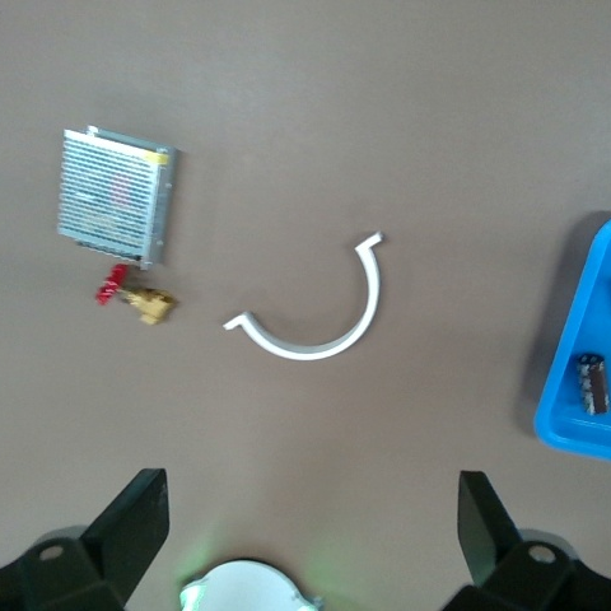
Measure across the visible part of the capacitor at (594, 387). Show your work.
Actual size ≈ 6.8 cm
Edges: (589, 354), (598, 414)
Size in pixels = √((598 − 589)² + (414 − 354)²) = 61 px
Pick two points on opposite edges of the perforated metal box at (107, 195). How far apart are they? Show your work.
Actual size ≈ 10.7 cm
Edges: (62, 189), (168, 204)
Size in pixels = √((168 − 62)² + (204 − 189)²) = 107 px
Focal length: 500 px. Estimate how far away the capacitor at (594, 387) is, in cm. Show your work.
Distance from the camera = focal length × actual size ÷ size in pixels = 500 × 6.8 ÷ 61 = 55.7 cm
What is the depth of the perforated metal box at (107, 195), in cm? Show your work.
Distance from the camera = focal length × actual size ÷ size in pixels = 500 × 10.7 ÷ 107 = 50.0 cm
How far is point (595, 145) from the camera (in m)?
0.481
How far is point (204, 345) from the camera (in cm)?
58.7
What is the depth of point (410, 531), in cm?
63.5
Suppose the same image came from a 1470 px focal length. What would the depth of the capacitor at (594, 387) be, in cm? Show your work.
Distance from the camera = focal length × actual size ÷ size in pixels = 1470 × 6.8 ÷ 61 = 163.9 cm
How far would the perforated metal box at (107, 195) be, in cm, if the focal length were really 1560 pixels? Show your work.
Distance from the camera = focal length × actual size ÷ size in pixels = 1560 × 10.7 ÷ 107 = 156.0 cm
